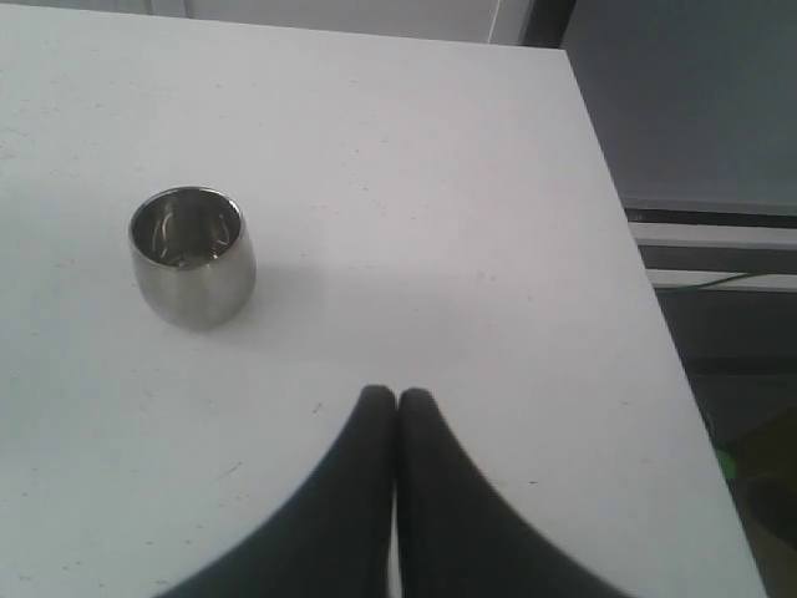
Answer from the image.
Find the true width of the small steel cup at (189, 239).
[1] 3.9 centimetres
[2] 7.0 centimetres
2
